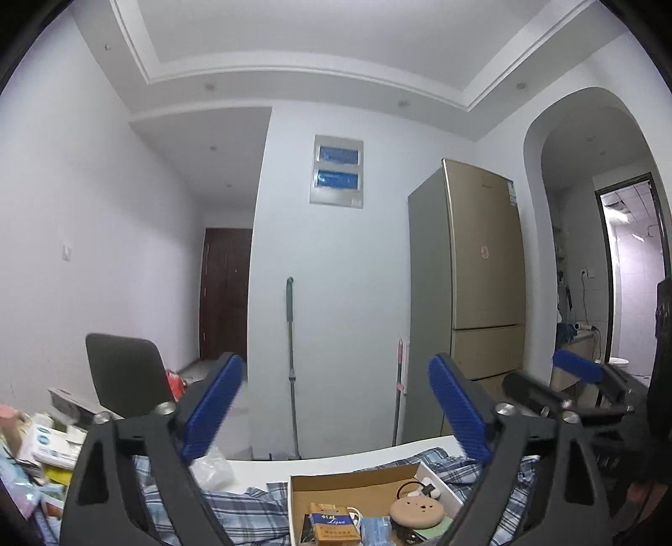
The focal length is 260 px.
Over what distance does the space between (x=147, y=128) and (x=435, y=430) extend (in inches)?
117.09

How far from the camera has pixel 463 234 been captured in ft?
3.516

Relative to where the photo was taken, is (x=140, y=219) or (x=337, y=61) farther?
(x=140, y=219)

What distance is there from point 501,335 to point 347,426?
3.331ft

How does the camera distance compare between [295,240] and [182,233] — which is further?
[182,233]

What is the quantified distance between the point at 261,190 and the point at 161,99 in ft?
4.001

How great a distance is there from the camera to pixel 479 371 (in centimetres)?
103.8

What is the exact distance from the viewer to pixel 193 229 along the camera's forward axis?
335.9cm

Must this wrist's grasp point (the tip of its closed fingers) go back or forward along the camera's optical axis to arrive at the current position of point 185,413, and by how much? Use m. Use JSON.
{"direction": "back", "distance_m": 0.052}

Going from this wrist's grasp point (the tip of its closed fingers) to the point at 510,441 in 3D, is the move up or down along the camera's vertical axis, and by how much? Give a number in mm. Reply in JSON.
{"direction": "down", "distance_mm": 20}

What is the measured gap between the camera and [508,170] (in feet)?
4.788

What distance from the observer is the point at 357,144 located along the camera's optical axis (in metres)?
1.554

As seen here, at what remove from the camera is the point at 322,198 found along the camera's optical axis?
148.9 cm

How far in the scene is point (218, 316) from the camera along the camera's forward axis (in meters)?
3.733

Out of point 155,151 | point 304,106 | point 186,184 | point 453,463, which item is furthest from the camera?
point 186,184

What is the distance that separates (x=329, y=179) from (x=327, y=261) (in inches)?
20.30

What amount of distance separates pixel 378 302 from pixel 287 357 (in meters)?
0.604

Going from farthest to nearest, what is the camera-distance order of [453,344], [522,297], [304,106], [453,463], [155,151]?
[155,151]
[304,106]
[522,297]
[453,344]
[453,463]

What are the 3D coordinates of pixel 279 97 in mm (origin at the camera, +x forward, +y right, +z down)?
(1471, -399, -1333)

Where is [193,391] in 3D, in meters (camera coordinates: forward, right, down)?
(0.091, -0.061, 0.046)

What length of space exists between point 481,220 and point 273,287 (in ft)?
3.771

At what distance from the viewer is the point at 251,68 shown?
1156 mm

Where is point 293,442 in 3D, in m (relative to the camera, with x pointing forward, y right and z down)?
(1.324, -0.253, 0.951)

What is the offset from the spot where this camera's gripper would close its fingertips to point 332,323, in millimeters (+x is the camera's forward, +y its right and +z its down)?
(1309, -18, 187)

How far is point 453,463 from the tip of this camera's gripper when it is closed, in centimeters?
48.1

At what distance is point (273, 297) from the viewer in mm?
1396

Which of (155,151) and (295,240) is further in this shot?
(155,151)
